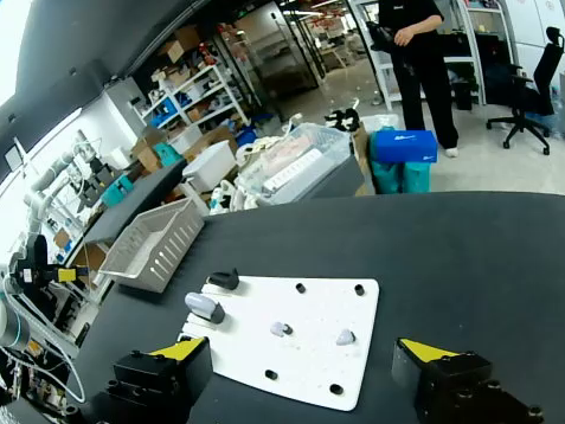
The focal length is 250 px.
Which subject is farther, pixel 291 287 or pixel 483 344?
pixel 291 287

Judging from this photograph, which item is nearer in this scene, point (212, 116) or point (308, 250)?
point (308, 250)

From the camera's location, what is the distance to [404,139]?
1.154 metres

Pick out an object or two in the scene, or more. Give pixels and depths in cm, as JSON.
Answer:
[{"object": "board", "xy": [310, 366], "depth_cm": 23.1}, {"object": "box", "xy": [155, 264], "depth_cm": 48.6}]

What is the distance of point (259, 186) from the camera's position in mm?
948

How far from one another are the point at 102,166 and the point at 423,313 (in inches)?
67.84

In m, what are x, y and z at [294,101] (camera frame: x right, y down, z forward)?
(0.200, -2.280, 4.764)

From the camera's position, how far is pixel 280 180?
855mm

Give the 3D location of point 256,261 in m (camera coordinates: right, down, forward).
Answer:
(-0.045, 0.083, 0.421)

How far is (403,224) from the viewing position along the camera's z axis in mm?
335

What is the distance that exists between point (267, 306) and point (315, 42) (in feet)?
20.619

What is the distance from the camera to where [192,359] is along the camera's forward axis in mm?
78

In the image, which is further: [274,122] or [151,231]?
[274,122]

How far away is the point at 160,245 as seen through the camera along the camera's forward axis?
502mm

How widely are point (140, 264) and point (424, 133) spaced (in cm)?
140.7

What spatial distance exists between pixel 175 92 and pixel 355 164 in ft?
12.809

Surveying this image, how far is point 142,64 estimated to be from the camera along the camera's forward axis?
403.6cm

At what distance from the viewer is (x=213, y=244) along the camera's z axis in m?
0.530
